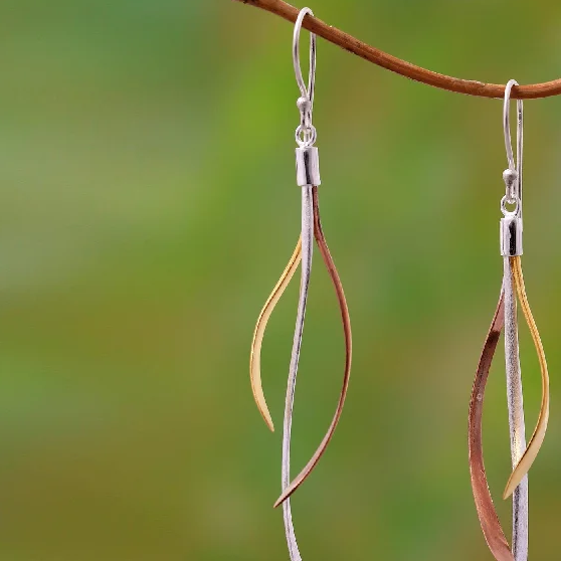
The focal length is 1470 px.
Q: Which is physically bigger? the rose gold curved strand located at 347,353 or the earring loop located at 513,161
(A) the rose gold curved strand (B) the earring loop
A: A
Q: what is distance between the earring loop located at 513,161 and the silver ear hook located at 305,89
(A) 2.6 cm (B) 1.3 cm
A: A
Q: Where along the depth axis is the rose gold curved strand located at 347,353, counting from the camera?
(A) 38.2 cm (B) 18.3 cm
A: B
Q: i need the depth for the earring loop located at 513,161
(A) 17.5 cm (B) 45.5 cm (C) 28.2 cm
A: A
Q: How much does the silver ear hook located at 305,89 measure along its longest side?
(A) 7.5 cm (B) 2.7 cm (C) 1.6 cm (D) 4.5 cm
A: C
